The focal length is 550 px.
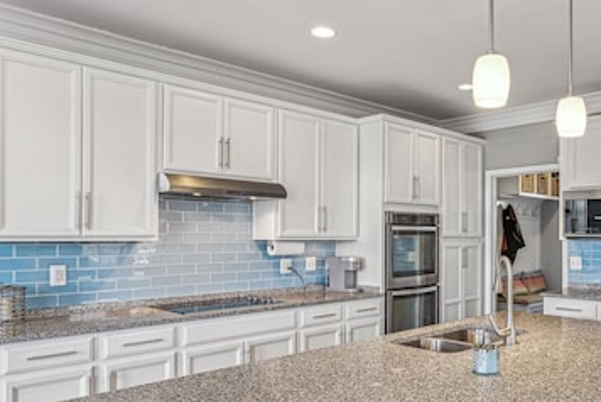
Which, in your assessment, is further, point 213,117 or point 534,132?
point 534,132

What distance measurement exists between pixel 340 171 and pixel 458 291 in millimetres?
1581

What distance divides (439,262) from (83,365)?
113 inches

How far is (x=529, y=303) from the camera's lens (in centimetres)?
565

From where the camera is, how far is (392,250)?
4.24 m

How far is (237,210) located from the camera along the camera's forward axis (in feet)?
13.4

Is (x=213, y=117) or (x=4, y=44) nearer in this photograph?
(x=4, y=44)

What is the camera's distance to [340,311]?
389 cm

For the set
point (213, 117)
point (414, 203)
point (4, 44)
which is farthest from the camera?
point (414, 203)

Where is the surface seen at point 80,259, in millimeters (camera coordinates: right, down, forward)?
(-1260, 352, 3426)

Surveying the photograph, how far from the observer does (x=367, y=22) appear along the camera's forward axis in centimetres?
321

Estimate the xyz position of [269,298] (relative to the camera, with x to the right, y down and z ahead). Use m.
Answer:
(-0.21, 0.71, 4.00)

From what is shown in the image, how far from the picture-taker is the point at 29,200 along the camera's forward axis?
3022 millimetres

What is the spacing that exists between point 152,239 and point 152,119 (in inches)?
27.7

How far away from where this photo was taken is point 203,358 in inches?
127

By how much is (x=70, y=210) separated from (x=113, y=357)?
2.66 ft

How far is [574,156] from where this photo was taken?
410 centimetres

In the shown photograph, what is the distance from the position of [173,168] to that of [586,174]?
3.02m

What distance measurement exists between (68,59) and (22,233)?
3.08ft

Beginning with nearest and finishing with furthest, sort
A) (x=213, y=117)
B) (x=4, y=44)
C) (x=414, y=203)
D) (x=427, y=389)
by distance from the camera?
(x=427, y=389) < (x=4, y=44) < (x=213, y=117) < (x=414, y=203)

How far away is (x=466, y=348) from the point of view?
7.46ft

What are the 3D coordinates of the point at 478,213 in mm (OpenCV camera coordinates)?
(1716, 121, 5105)

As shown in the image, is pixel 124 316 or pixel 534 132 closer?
pixel 124 316
